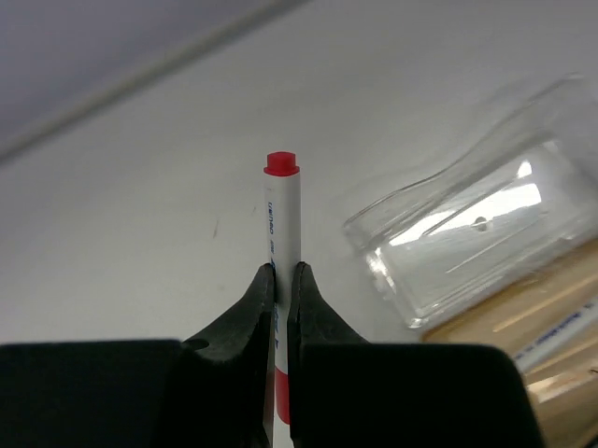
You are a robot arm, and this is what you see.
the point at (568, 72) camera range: 258 millimetres.
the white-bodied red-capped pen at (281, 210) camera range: 127 millimetres.
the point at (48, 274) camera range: 394 millimetres.
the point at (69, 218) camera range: 396 millimetres.
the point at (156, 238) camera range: 353 millimetres.
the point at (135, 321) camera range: 345 millimetres.
